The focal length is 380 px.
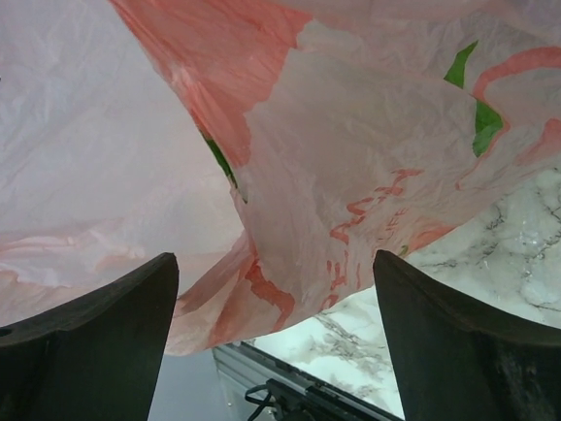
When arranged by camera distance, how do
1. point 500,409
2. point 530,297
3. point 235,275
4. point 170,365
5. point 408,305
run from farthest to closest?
point 170,365 > point 530,297 > point 235,275 > point 408,305 > point 500,409

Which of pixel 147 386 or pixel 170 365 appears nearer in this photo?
pixel 147 386

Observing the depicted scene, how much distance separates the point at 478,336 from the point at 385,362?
13.15 inches

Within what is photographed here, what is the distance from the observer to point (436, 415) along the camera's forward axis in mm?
87

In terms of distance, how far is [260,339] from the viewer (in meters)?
0.569

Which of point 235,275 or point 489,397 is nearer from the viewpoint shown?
point 489,397

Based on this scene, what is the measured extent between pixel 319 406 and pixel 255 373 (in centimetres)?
17.0

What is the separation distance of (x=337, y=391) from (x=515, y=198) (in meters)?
0.317

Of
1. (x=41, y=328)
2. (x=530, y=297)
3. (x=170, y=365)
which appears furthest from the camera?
(x=170, y=365)

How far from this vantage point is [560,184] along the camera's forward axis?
21.6cm

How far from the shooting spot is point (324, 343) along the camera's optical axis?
0.444 metres

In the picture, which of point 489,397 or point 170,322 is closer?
point 489,397

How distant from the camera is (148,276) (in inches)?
4.76

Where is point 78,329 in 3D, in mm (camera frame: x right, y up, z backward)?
(-44, -26, -82)

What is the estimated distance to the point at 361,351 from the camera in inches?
15.56

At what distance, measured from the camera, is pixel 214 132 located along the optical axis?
0.085 metres

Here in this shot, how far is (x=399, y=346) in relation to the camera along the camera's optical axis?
11.6 cm

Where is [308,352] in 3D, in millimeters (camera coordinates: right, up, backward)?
(35, -178, -475)

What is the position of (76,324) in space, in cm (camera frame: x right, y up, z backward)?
(-4.4, -2.5, -8.3)

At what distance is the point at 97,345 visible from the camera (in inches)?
3.55

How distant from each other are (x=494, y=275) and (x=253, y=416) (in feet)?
1.482
